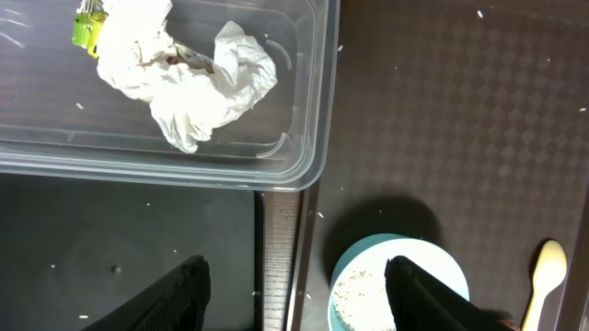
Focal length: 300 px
Estimate, in the real 3D scene, the distance from the point at (179, 99) to the point at (470, 45). Roughly is fine. Use a full sentence.
The 3D distance between the point at (179, 99) and the point at (470, 45) comes to 26cm.
What's the camera depth reading for the point at (562, 49)? Roughly is fine. Use a full sentence.
The point at (562, 49) appears at a camera distance of 28cm.
The point at (475, 168) from the point at (282, 247), distance? Roughly is fine. Use a full sentence.
Between the point at (475, 168) and the point at (282, 247), the distance is 20cm.
Depth to the point at (475, 168), please. Roughly is fine. Use a full sentence.
The photo places the point at (475, 168) at a depth of 29cm.
Quick one: depth of the point at (470, 45)? Roughly is fine. Use a full sentence.
The camera depth at the point at (470, 45) is 27cm.
At what distance from the camera does the point at (24, 176) appear? Roughly is fine. Use a full sentence.
Seen from the camera, the point at (24, 176) lies at a depth of 25cm.
